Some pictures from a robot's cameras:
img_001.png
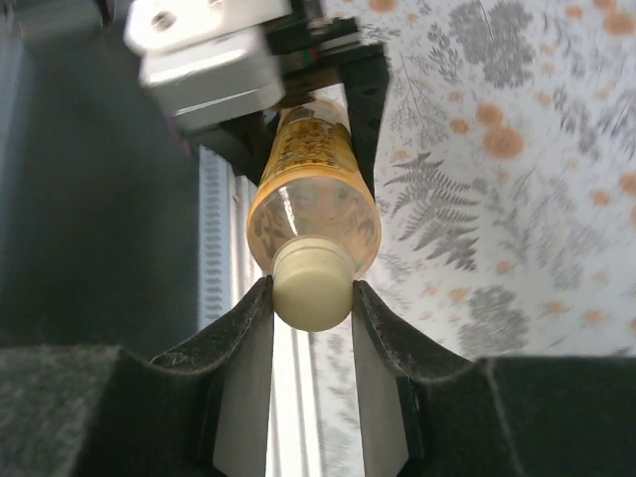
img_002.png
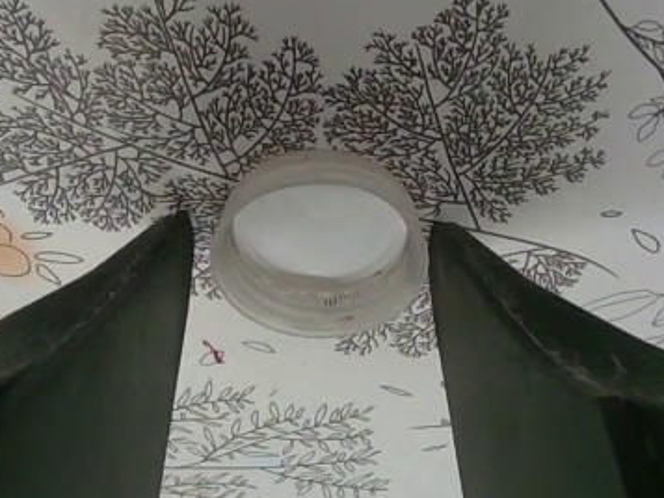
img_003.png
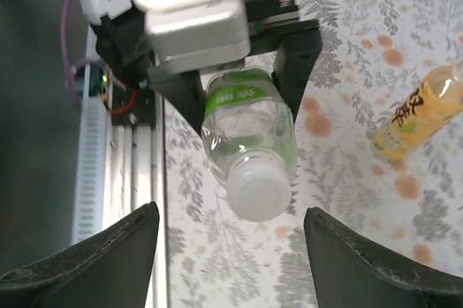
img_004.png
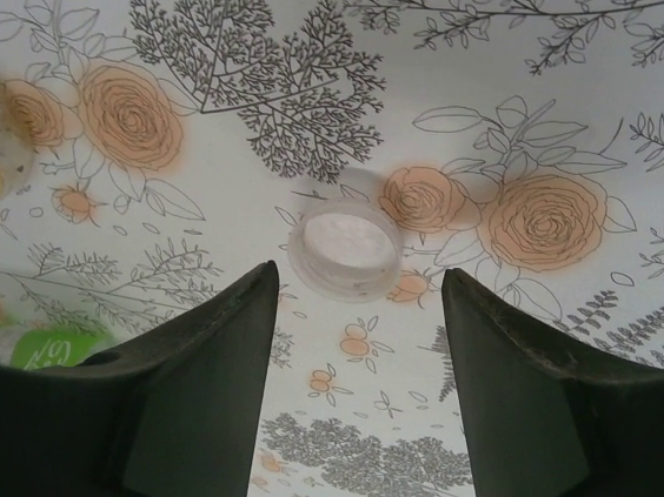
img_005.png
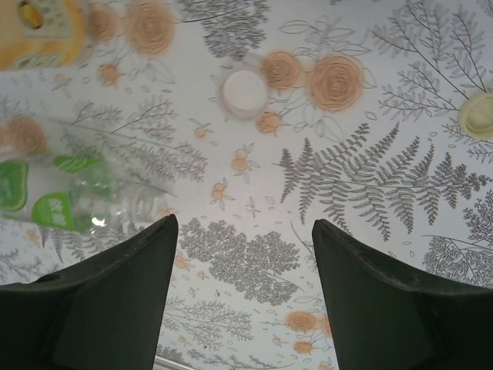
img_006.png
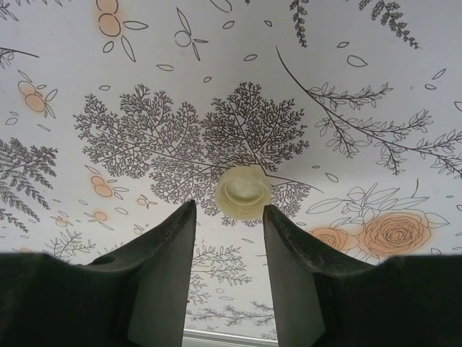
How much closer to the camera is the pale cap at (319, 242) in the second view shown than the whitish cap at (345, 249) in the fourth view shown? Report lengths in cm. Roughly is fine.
3 centimeters
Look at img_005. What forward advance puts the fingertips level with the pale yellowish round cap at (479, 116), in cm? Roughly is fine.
approx. 9 centimeters
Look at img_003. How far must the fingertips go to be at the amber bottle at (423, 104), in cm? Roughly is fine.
approx. 38 centimeters
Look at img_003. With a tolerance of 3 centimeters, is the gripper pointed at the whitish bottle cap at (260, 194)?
yes
